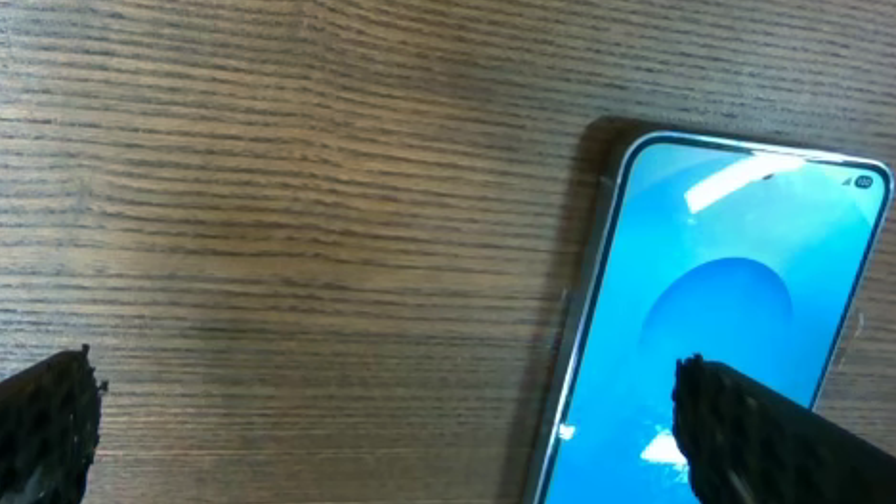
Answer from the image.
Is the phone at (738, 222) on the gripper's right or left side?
right
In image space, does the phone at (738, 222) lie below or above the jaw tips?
above
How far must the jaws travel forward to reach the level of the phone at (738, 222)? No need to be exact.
2 in
